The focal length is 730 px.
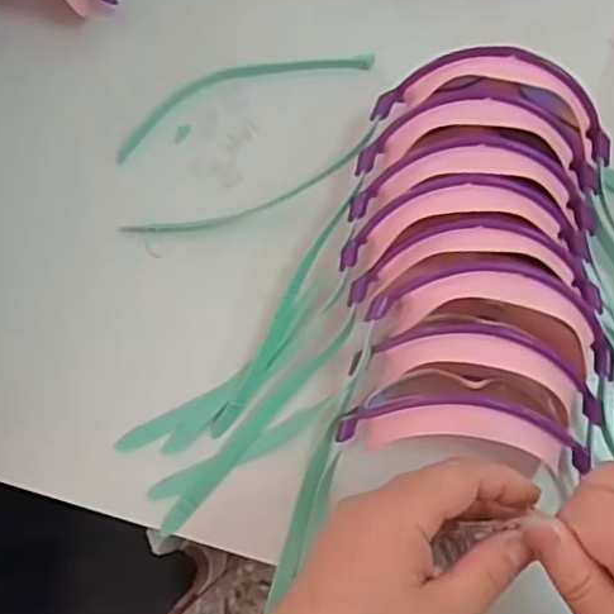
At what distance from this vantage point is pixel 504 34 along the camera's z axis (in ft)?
1.797

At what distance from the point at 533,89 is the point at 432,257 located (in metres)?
0.127

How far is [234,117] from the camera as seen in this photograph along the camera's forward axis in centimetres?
53.3

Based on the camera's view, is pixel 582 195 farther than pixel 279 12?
No

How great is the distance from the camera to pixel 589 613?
0.914 ft

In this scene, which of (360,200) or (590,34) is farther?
(590,34)

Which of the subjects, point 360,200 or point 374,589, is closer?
point 374,589

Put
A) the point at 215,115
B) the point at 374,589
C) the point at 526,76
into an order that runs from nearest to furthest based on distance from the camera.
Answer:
the point at 374,589 < the point at 526,76 < the point at 215,115

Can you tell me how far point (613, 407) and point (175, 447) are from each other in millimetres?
283

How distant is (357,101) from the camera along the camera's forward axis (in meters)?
0.532

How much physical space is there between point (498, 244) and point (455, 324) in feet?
0.182

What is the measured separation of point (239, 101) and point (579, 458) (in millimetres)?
336

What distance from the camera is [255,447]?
489 mm

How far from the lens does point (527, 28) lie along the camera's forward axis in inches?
21.50

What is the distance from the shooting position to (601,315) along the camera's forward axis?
0.461 meters

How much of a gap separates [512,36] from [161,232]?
29.4cm

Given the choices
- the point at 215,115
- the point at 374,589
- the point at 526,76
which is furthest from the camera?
the point at 215,115

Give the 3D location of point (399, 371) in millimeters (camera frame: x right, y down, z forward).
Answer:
(59, 41, 465)

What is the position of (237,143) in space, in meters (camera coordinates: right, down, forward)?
(-0.050, -0.117, 0.530)

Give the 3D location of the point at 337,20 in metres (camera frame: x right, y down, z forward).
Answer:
(0.023, -0.219, 0.572)

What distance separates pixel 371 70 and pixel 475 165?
0.123 meters

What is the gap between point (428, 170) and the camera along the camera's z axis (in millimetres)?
474

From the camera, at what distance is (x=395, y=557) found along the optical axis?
0.892 ft
